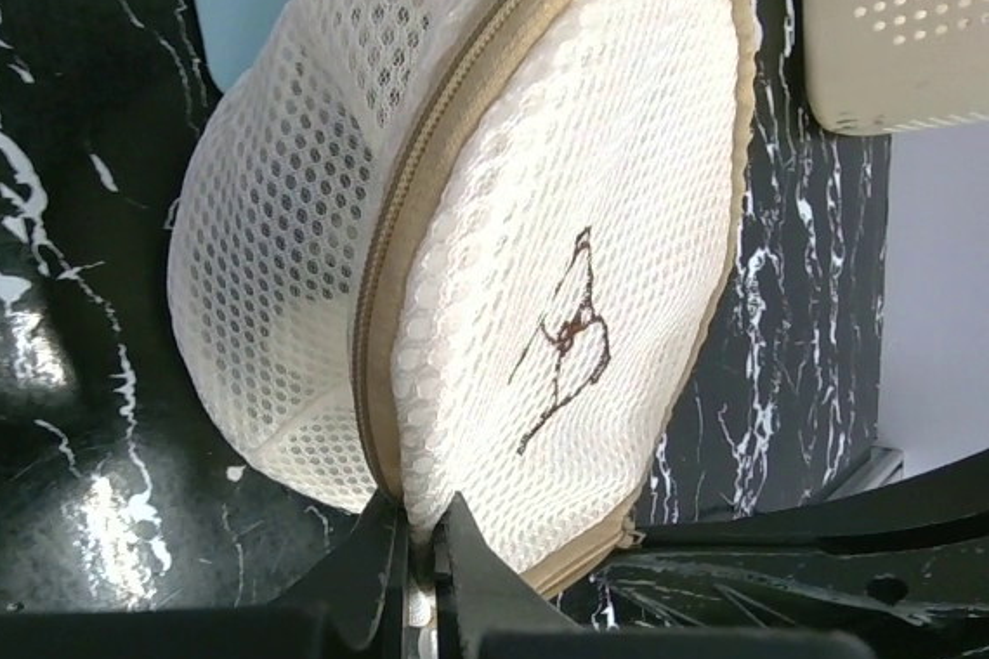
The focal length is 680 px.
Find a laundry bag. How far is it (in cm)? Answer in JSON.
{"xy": [451, 259], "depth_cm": 10.6}
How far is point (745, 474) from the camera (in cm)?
46.9
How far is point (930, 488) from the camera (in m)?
0.19
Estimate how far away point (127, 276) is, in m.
0.19
